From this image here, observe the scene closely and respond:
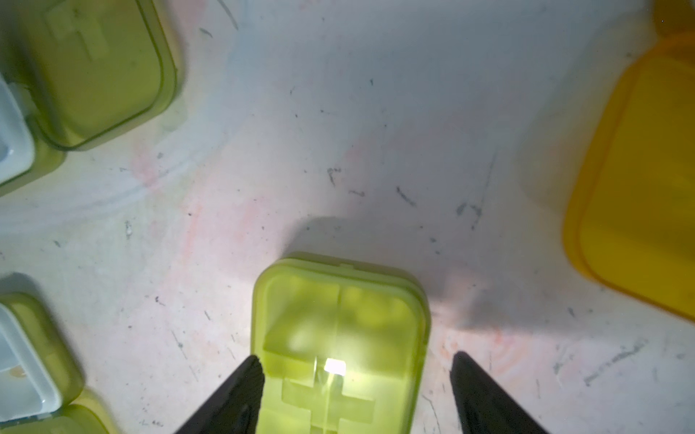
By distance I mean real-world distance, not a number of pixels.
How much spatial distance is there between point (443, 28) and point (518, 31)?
2.5cm

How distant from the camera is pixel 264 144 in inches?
4.12

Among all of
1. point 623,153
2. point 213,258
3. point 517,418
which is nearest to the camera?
point 517,418

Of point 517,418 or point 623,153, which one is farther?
point 623,153

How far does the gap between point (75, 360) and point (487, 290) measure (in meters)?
0.236

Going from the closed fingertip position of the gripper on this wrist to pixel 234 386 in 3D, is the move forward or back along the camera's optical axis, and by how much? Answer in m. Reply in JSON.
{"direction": "back", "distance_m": 0.018}

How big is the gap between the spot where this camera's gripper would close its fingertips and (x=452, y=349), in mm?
49

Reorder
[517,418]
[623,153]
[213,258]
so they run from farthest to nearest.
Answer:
[213,258] → [623,153] → [517,418]

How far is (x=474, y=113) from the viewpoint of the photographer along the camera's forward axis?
91 millimetres

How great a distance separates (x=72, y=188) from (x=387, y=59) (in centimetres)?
16.3

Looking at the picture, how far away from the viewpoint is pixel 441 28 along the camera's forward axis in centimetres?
8.7

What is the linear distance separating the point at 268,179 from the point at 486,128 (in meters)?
0.090

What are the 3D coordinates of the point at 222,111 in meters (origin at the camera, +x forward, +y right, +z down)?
(0.104, -0.055, -0.045)

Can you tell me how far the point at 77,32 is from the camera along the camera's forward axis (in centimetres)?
10.2

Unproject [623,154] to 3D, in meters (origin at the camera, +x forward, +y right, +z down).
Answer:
(0.085, 0.096, -0.023)

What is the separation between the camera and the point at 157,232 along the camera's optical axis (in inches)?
4.80

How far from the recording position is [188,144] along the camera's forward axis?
11.0 cm

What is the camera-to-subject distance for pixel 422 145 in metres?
0.096

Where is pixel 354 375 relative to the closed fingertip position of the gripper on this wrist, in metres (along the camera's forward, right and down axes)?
(0.003, 0.001, 0.006)

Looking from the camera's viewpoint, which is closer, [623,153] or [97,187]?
[623,153]

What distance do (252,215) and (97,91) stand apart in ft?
0.275

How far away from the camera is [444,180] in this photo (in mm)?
97

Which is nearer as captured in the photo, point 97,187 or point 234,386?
point 234,386

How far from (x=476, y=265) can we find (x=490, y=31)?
81 millimetres

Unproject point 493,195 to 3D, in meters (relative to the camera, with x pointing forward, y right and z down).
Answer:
(0.096, 0.056, -0.010)

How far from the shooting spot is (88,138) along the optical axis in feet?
0.372

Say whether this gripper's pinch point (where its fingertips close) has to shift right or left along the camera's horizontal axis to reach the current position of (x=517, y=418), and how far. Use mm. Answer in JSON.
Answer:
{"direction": "right", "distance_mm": 43}
